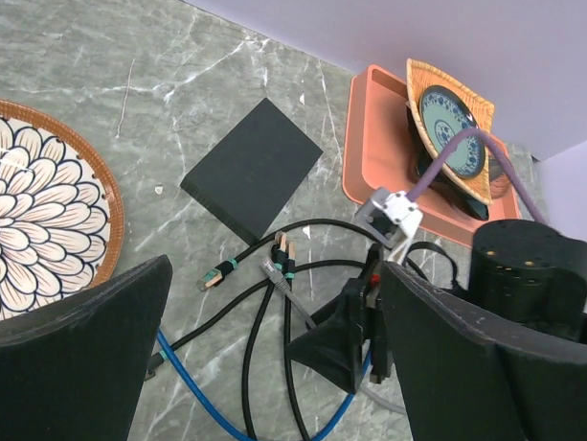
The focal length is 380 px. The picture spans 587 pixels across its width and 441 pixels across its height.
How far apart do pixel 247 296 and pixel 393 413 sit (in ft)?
0.720

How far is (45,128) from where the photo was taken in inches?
12.37

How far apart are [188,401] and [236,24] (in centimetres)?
46.6

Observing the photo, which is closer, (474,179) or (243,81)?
(243,81)

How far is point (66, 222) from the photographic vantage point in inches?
12.39

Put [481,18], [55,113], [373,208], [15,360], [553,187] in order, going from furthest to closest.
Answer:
[553,187] → [481,18] → [55,113] → [373,208] → [15,360]

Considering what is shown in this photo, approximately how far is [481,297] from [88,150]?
1.089 ft

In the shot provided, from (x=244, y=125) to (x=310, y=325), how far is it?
0.234m

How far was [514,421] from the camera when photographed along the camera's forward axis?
6.2 cm

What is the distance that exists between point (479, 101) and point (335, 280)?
396 mm

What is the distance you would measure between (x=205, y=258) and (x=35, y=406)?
30.9cm

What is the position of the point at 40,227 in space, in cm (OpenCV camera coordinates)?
(-21.0, 0.6, 30.5)

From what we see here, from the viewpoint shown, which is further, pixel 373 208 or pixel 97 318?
pixel 373 208

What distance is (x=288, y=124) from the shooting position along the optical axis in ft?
1.515

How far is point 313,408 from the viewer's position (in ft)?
1.251

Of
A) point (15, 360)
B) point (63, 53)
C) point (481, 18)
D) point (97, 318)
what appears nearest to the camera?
point (15, 360)

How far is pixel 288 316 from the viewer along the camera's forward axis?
0.397 metres

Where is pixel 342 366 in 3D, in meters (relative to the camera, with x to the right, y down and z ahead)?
(0.042, 0.125, 0.319)

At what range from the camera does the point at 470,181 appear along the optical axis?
54.8 cm

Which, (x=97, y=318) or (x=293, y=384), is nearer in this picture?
(x=97, y=318)

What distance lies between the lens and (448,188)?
539 millimetres

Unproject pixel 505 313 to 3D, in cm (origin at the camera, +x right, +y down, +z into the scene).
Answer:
(13.6, 6.0, 24.0)

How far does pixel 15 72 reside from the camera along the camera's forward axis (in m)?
0.346
